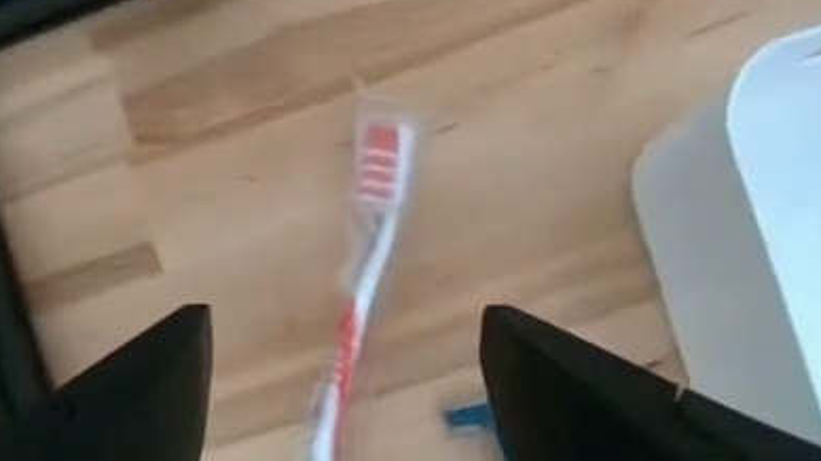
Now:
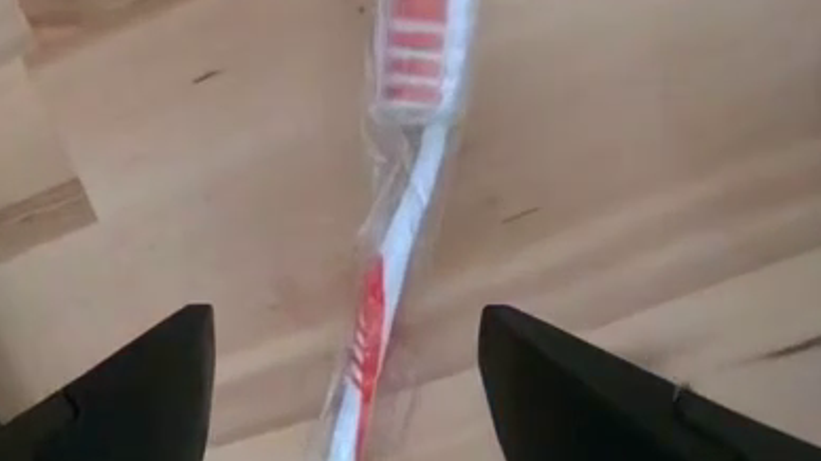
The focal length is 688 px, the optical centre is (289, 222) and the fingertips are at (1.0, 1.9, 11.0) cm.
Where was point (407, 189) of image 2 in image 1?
[372, 253]
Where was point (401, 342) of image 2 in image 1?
[366, 362]
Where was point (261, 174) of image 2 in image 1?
[277, 242]
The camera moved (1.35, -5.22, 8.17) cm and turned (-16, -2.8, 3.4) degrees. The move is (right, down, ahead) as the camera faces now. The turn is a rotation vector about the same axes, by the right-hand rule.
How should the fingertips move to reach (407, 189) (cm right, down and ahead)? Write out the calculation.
In image 1: (372, 253)
Lens distortion: small
Without the rotation = (372, 253) rotated by (16, 2.8, -3.4) degrees = (405, 51)
Parallax in y = 51 - 189 = -138 px
Pixels from centre = 51 - 222 = -171 px
Depth = (focal length * move down - pixels from centre * move ahead) / parallax = (688 * (-5.22) - (-171) * 8.17) / (-138) = (-3591.36 - (-1397.07)) / (-138) = -2194.29 / (-138) = 15.9 cm
Right of the camera = (x - centre x) * depth / focal length = (407 - 289) * 15.9 / 688 = 2.7 cm
Down from the camera = (y - centre y) * depth / focal length = (189 - 222) * 15.9 / 688 = -0.8 cm
Offset = (right, down, depth) - fingertips = (2.7, -0.8, 15.9) - (1.0, 1.9, 11.0) = (1.7, -2.7, 4.9) cm
Between the fingers? no
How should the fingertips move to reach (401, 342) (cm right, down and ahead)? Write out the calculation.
In image 1: (366, 362)
Lens distortion: small
Without the rotation = (366, 362) rotated by (16, 2.8, -3.4) degrees = (401, 162)
Parallax in y = 162 - 342 = -180 px
Pixels from centre = 162 - 222 = -60 px
Depth = (focal length * move down - pixels from centre * move ahead) / parallax = (688 * (-5.22) - (-60) * 8.17) / (-180) = (-3591.36 - (-490.2)) / (-180) = -3101.16 / (-180) = 17.2 cm
Right of the camera = (x - centre x) * depth / focal length = (401 - 289) * 17.2 / 688 = 2.8 cm
Down from the camera = (y - centre y) * depth / focal length = (342 - 222) * 17.2 / 688 = 3.0 cm
Offset = (right, down, depth) - fingertips = (2.8, 3.0, 17.2) - (1.0, 1.9, 11.0) = (1.8, 1.1, 6.2) cm
Between the fingers? no
